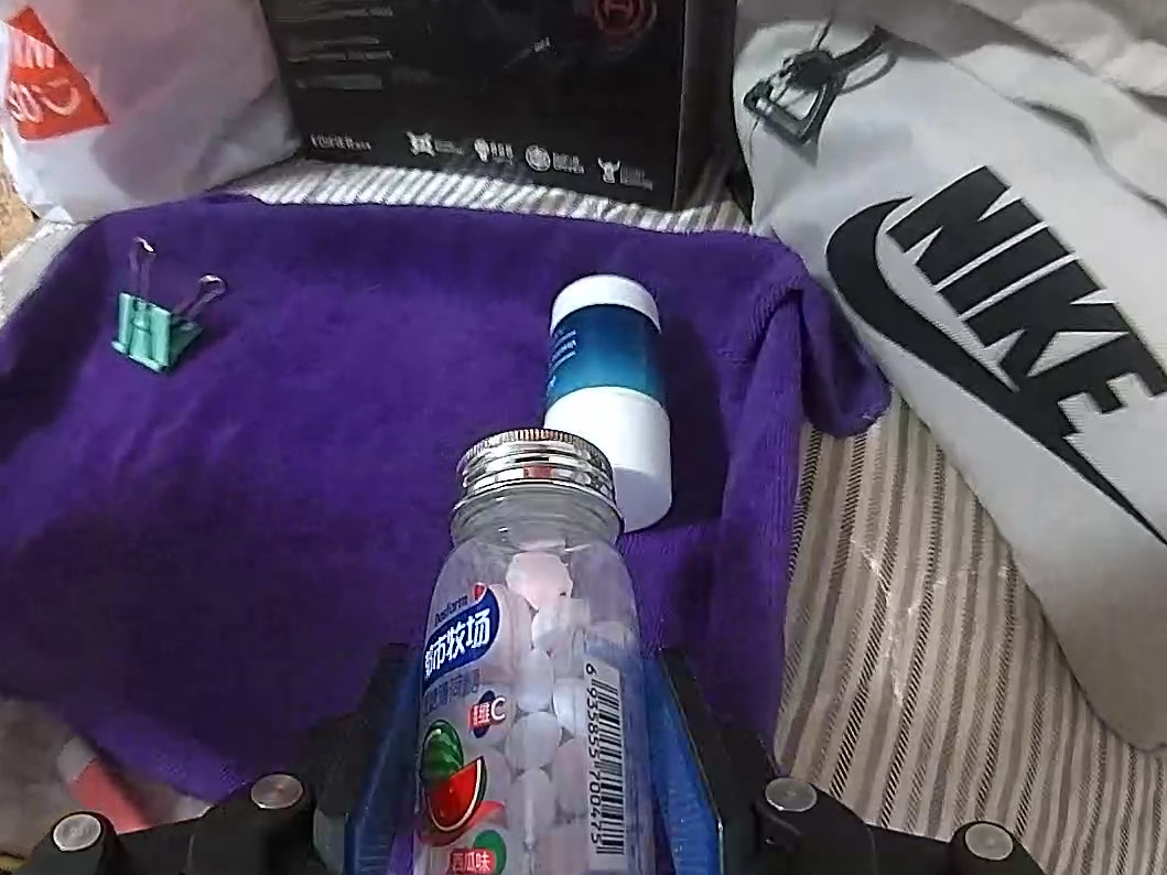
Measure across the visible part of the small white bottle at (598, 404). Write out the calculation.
Real size ≈ 3.3 cm
Opposite edges: (547, 409), (663, 398)
Size in the image = sqrt((663 - 547)^2 + (409 - 398)^2) = 117 px
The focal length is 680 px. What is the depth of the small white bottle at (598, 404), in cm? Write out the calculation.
Distance = focal length * real size / size in the image = 680 * 3.3 / 117 = 19.2 cm
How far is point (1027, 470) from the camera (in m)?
0.155
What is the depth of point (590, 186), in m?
0.292
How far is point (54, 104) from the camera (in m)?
0.235
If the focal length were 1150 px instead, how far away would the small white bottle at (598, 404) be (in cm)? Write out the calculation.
Distance = focal length * real size / size in the image = 1150 * 3.3 / 117 = 32.4 cm
